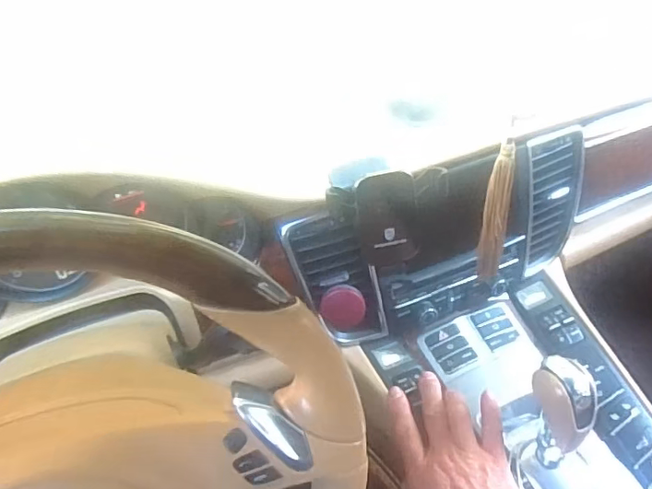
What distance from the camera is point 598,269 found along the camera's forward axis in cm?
124.0

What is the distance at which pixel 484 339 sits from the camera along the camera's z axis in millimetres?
575

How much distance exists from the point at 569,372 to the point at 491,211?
6.02 inches

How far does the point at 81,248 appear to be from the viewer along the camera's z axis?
0.253 m

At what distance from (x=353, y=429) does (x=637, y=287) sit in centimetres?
105.2

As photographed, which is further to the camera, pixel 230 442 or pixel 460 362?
pixel 460 362

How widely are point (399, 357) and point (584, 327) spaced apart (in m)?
0.202

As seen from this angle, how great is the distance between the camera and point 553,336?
0.575 meters

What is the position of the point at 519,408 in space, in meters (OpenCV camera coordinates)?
(0.210, 0.178, 0.575)

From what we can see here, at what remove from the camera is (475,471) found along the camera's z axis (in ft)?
1.460

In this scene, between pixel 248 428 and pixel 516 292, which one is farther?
pixel 516 292

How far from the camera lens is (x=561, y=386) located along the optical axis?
0.437 meters

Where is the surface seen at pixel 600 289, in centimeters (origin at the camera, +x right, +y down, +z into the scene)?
(63.5, 10.5, 123.4)

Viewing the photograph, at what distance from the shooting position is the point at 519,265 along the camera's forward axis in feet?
1.950

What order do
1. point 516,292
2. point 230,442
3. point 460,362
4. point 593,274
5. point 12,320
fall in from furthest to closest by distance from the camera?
point 593,274
point 516,292
point 460,362
point 12,320
point 230,442

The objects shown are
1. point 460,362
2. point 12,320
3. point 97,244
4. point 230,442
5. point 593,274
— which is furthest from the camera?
point 593,274

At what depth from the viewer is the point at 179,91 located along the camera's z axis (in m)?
1.762

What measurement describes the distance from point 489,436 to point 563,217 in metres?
0.269

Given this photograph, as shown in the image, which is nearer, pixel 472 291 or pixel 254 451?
pixel 254 451

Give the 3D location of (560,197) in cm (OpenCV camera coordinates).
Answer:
(25.3, -5.1, 57.7)

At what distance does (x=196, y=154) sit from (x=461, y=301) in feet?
4.088

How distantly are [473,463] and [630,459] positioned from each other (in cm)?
17.2

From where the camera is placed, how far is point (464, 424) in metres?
0.467
